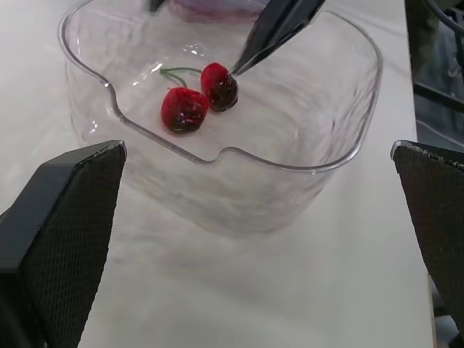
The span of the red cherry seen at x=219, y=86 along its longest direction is 3 centimeters.
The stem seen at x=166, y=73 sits 30 centimeters from the camera.
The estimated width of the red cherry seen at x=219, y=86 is 2 centimeters.
